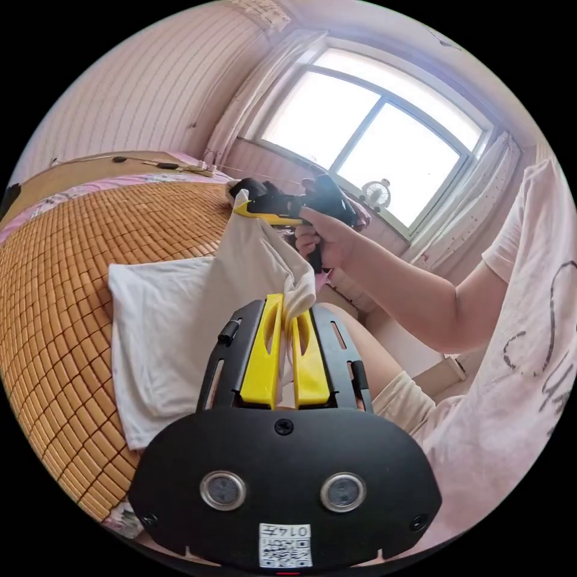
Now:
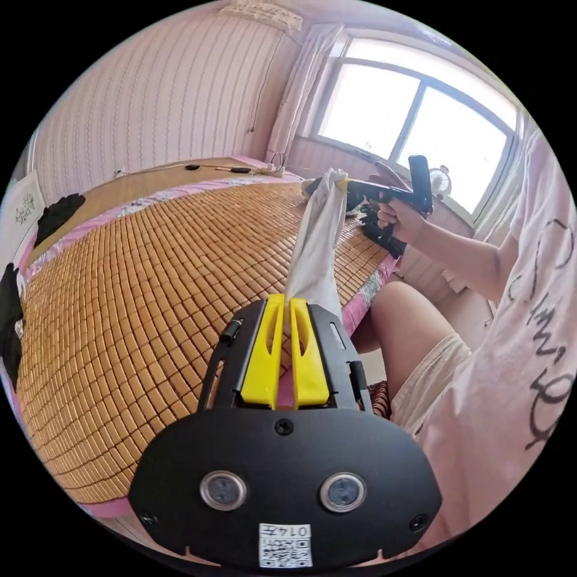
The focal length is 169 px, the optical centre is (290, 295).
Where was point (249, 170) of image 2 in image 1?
[176, 167]
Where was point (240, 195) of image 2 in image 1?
[154, 193]
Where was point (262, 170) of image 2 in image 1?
[191, 168]
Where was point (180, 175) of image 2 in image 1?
[105, 168]
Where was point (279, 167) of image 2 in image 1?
[209, 166]
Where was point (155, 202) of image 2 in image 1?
[66, 200]
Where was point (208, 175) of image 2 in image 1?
[131, 169]
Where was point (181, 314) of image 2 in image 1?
[53, 357]
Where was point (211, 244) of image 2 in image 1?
[96, 257]
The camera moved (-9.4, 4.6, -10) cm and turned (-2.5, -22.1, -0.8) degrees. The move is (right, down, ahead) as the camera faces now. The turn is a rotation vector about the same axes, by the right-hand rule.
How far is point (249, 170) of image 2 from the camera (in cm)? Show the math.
Match in image 1: (176, 167)
Lens distortion: too large to triangulate
Depth by eye ≈ 110.1 cm
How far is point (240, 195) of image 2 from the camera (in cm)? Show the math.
Match in image 1: (154, 193)
Lens distortion: too large to triangulate
Depth by eye ≈ 76.5 cm
